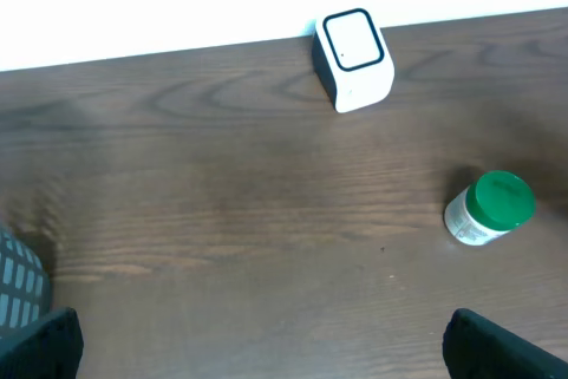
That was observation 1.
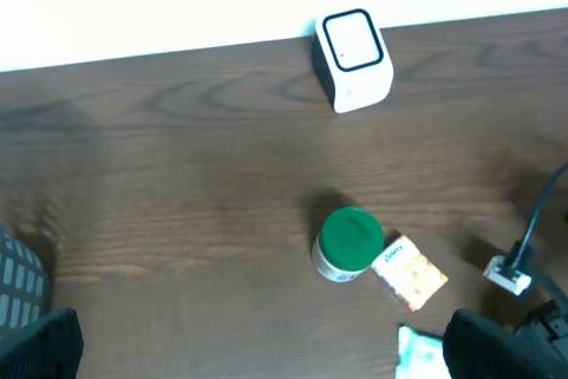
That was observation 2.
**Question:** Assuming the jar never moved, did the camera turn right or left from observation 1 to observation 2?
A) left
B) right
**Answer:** B) right

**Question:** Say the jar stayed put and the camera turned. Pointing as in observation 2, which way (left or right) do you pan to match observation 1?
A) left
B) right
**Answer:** A) left

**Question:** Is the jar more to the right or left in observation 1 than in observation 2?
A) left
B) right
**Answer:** B) right

